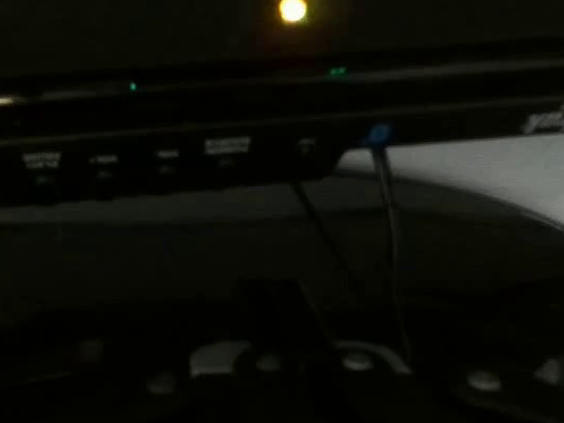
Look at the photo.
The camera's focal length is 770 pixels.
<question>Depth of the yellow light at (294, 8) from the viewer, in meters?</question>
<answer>Approximately 0.168 meters.</answer>
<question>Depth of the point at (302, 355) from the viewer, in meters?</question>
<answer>Approximately 0.133 meters.</answer>
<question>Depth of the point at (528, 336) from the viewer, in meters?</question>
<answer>Approximately 0.331 meters.</answer>
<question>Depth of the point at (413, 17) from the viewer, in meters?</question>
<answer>Approximately 0.174 meters.</answer>
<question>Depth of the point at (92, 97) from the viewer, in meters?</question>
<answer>Approximately 0.152 meters.</answer>
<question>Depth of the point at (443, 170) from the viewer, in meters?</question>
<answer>Approximately 0.288 meters.</answer>
